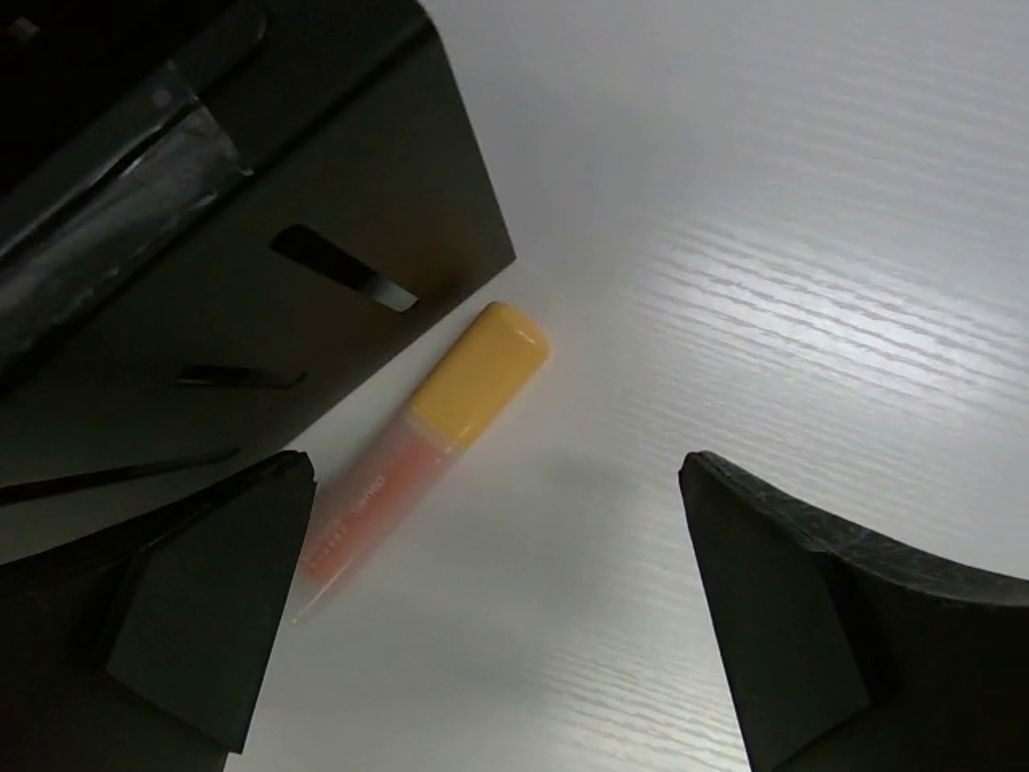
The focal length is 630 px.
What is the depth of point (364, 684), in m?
0.200
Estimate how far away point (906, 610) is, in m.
0.064
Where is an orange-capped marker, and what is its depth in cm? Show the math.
Position in the image: (502, 349)
Endpoints: (299, 574), (530, 319)
Apparent size = √((530 − 299)² + (574 − 319)²) = 344 px
Actual size ≈ 10.7 cm
Distance from the camera = focal length × actual size / apparent size = 630 × 10.7 / 344 = 19.6 cm
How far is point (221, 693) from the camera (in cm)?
10.7
